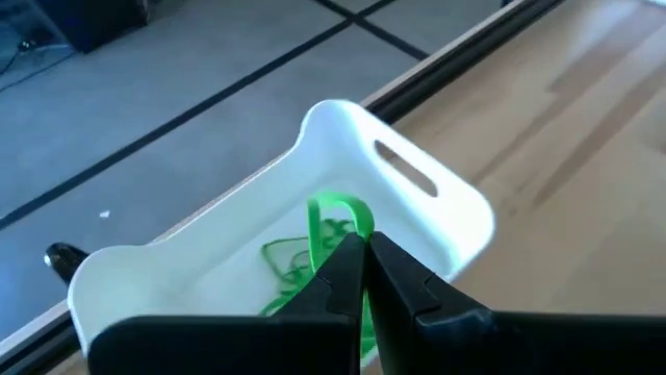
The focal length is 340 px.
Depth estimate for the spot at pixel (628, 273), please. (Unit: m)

0.22 m

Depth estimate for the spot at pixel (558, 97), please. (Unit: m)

0.31 m

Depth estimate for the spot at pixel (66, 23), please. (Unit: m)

1.99 m

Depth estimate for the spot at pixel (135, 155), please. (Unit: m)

1.57 m

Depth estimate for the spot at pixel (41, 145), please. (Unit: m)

1.69 m

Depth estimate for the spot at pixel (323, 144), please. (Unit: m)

0.25 m

